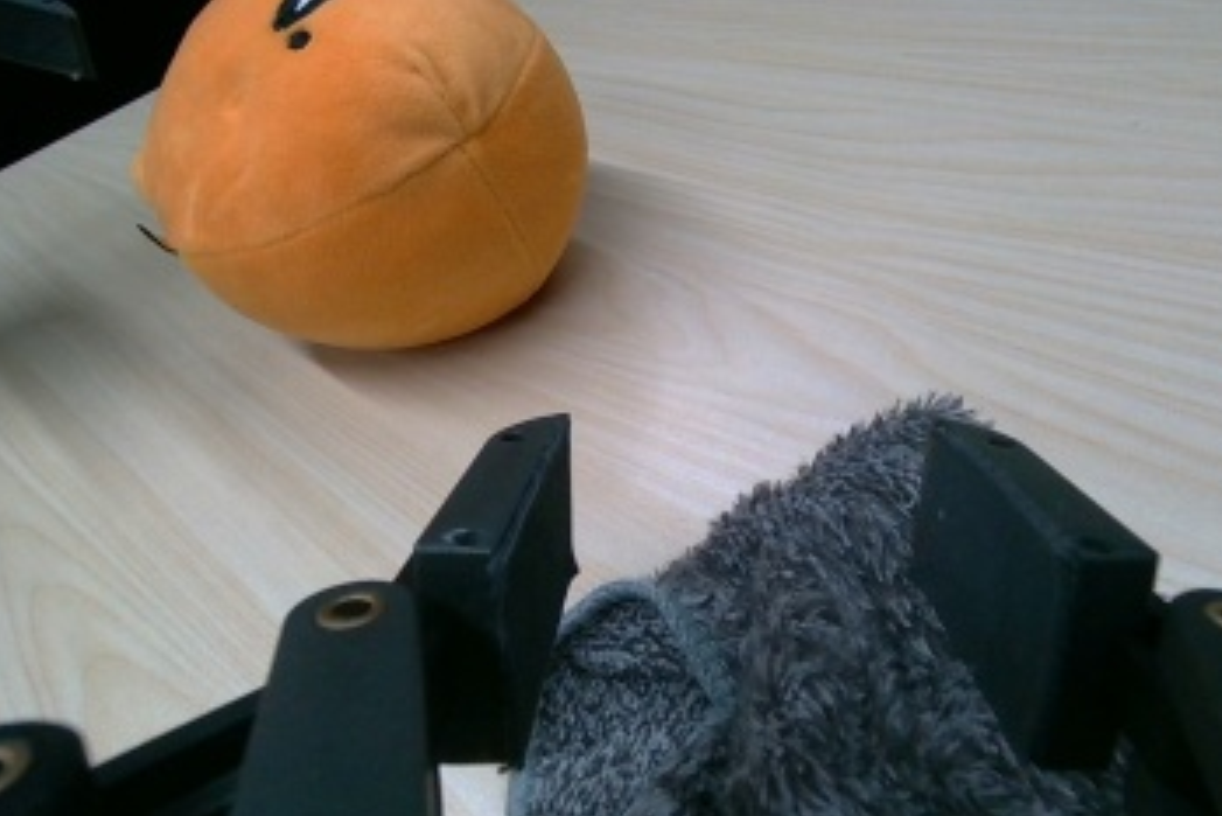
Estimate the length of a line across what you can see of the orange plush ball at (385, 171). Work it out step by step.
Real size ≈ 13.3 cm
Endpoints: (134, 171), (582, 171)
Size in pixels = 582 − 134 = 448 px
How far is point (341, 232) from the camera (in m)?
0.193
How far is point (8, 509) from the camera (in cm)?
24.5
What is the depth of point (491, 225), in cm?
20.7
